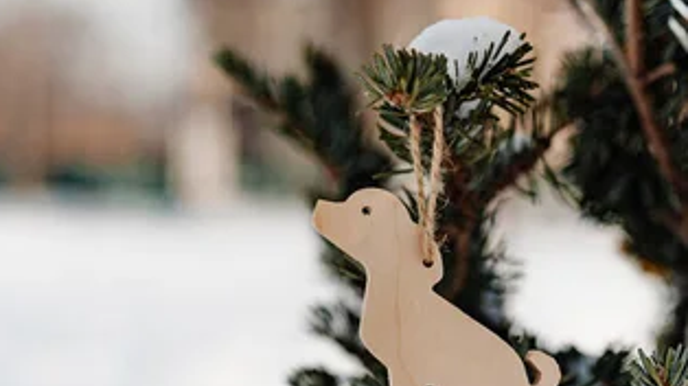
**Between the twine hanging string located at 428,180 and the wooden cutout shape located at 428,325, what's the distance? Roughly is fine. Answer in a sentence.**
The estimated distance from the wooden cutout shape located at 428,325 to the twine hanging string located at 428,180 is 41 millimeters.

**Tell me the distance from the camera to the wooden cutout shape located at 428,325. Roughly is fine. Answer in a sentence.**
Along the camera's viewing axis, the wooden cutout shape located at 428,325 is 522 millimeters out.

